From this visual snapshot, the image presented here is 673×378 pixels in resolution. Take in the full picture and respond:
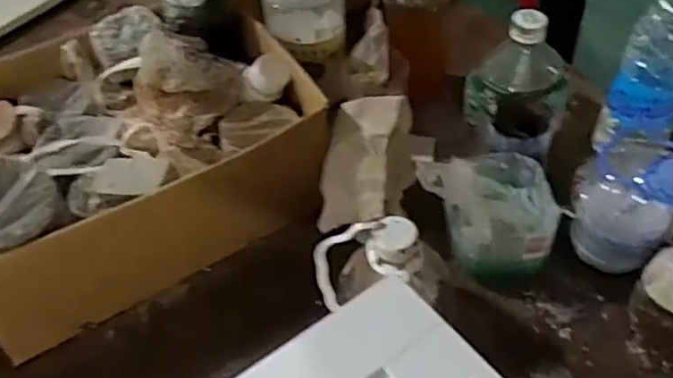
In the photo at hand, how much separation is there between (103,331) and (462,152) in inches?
15.01

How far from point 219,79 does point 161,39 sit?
60 millimetres

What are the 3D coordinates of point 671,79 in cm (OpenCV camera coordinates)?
(29.1, -9.6, 56.0)

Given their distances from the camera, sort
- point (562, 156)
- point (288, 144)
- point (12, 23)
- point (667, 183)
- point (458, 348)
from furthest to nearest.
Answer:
point (12, 23) > point (562, 156) > point (288, 144) > point (667, 183) > point (458, 348)

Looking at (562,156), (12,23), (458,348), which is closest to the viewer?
(458,348)

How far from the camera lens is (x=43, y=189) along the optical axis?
463 millimetres

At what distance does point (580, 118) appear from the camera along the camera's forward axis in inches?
27.00

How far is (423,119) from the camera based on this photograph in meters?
0.690

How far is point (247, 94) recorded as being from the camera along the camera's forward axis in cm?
57.7

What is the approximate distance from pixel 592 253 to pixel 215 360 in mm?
316

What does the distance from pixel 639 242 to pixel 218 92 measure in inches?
14.65

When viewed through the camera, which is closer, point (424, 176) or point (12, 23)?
point (424, 176)

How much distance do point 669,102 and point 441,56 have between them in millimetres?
225

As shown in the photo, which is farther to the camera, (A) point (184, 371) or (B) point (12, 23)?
(B) point (12, 23)

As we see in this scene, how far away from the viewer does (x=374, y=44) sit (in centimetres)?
62.1

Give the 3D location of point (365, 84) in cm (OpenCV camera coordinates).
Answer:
(2.9, -10.5, 64.7)

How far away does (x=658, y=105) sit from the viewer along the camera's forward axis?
58.1cm

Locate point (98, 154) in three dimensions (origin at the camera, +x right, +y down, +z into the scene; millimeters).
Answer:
(-206, -30, 559)

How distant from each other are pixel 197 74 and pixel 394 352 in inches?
12.30

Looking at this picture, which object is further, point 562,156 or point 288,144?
point 562,156

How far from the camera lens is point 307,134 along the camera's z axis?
535 mm

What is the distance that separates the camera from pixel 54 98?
606 millimetres

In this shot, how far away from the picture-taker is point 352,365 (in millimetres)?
361
